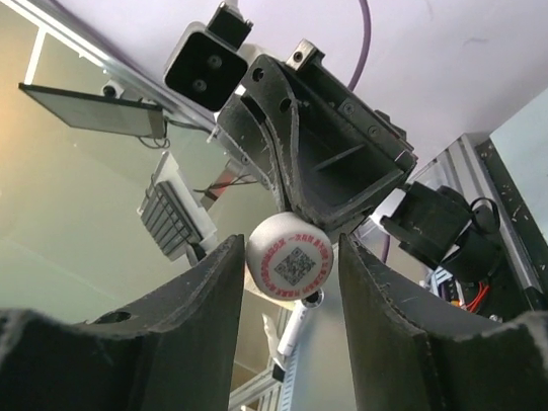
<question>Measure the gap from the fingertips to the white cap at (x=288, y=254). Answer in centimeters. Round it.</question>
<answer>2</answer>
